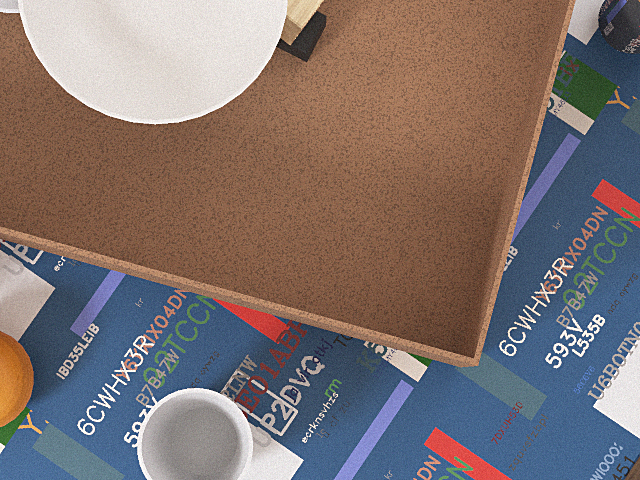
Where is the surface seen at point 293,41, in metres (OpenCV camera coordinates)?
(-0.020, -0.150, 1.106)

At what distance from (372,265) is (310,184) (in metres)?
0.08

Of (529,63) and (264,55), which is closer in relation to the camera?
(264,55)

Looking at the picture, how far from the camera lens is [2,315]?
1.12 metres

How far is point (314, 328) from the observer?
3.679ft

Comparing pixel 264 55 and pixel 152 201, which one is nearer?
pixel 264 55

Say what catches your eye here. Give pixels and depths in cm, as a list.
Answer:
- cup [195, 438]: 110.9 cm

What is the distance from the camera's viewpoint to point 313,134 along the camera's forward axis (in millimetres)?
1132

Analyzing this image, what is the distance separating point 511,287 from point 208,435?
258mm

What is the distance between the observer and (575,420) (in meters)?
1.11

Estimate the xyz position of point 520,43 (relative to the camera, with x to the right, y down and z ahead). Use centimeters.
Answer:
(15.6, -15.3, 114.0)

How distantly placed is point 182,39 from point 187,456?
1.027ft

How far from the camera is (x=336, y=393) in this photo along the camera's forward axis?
1.12 meters

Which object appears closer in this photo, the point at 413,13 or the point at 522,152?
the point at 522,152

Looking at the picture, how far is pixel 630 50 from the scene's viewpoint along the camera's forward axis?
1127 mm

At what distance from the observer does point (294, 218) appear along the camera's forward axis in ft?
3.69

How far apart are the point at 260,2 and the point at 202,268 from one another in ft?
0.69

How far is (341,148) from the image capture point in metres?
1.13
